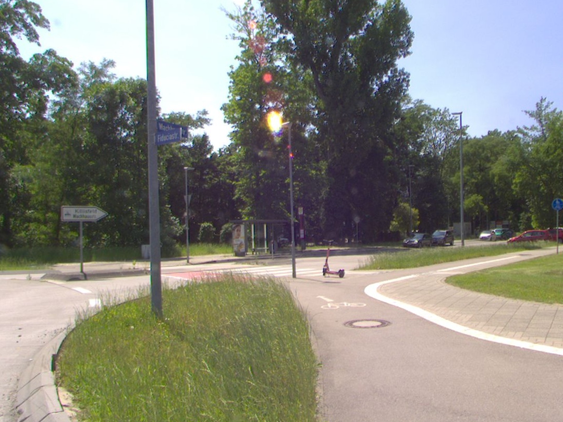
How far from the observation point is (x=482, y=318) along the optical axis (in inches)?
313

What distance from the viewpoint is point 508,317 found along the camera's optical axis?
7948 mm

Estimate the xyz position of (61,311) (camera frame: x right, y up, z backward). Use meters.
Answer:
(-4.25, -1.89, -10.13)

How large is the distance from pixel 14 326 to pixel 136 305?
6.71 feet

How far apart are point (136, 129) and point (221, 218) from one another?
21.3 metres

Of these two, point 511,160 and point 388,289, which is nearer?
point 388,289

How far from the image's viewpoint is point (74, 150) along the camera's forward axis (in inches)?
1527

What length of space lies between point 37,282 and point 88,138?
2073 centimetres

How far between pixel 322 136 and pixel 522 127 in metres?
21.6

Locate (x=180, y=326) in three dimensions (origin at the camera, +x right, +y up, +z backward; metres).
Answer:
(-1.56, -1.74, -7.97)

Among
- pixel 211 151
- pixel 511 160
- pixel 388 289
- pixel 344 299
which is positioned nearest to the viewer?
pixel 344 299

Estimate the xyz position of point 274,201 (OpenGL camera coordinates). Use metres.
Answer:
(-0.51, 0.70, -43.47)

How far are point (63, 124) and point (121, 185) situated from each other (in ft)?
29.0

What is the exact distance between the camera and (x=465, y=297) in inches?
404

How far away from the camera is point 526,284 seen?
1190 cm

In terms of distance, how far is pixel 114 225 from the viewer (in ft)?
118

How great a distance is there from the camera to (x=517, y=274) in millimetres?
14505

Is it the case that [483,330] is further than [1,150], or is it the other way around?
[1,150]

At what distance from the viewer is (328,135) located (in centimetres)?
5197

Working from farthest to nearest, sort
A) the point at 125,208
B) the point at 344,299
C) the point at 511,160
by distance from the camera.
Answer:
1. the point at 511,160
2. the point at 125,208
3. the point at 344,299

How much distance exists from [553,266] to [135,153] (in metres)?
30.8

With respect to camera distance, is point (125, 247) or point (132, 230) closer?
point (125, 247)

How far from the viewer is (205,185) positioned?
56196 mm
